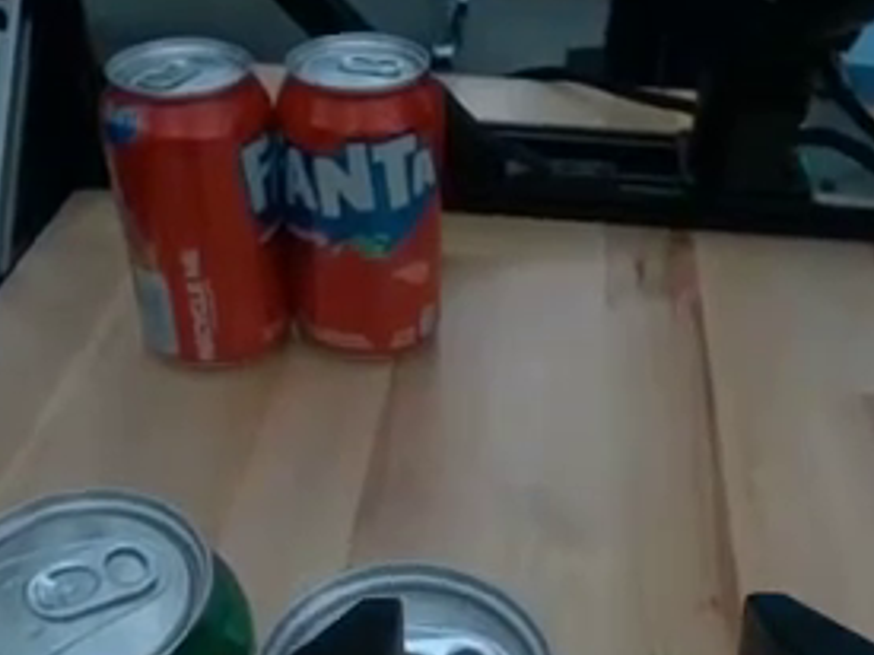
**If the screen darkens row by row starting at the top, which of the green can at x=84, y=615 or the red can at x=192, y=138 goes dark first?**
The red can.

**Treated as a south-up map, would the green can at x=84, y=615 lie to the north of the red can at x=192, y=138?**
Yes.

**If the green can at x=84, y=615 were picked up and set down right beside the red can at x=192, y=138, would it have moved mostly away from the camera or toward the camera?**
Away from the camera.

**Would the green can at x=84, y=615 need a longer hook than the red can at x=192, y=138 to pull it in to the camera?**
No.

